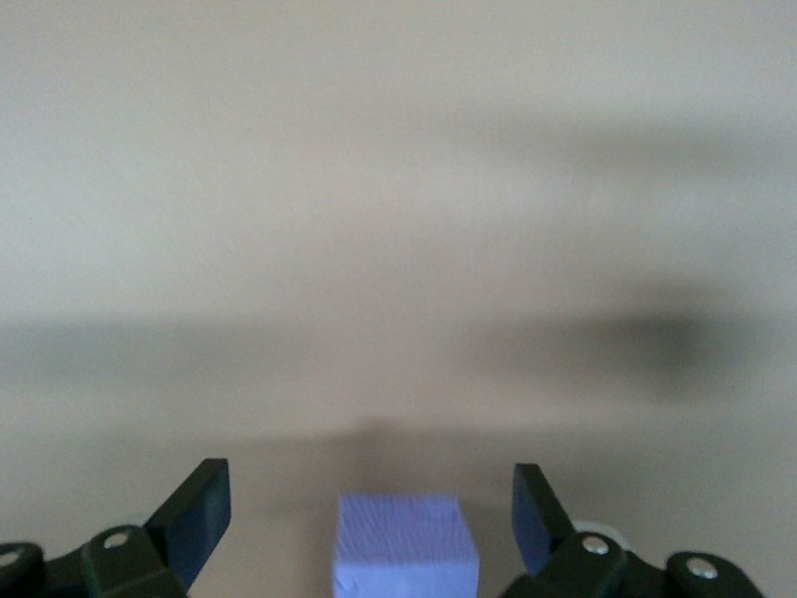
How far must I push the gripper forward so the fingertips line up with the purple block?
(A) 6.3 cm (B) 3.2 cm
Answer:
(B)
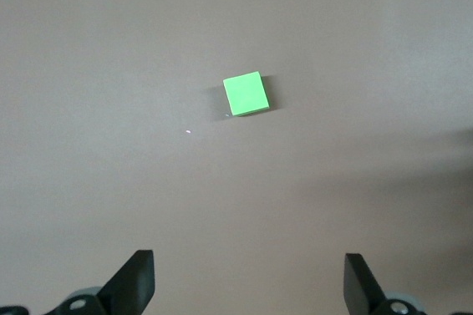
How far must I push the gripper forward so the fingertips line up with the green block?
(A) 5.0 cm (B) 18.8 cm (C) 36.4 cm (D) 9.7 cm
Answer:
(C)
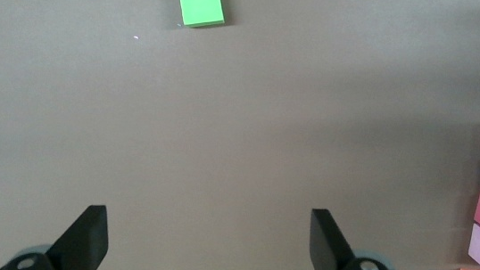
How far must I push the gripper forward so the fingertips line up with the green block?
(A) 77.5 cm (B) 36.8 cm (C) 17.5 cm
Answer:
(B)
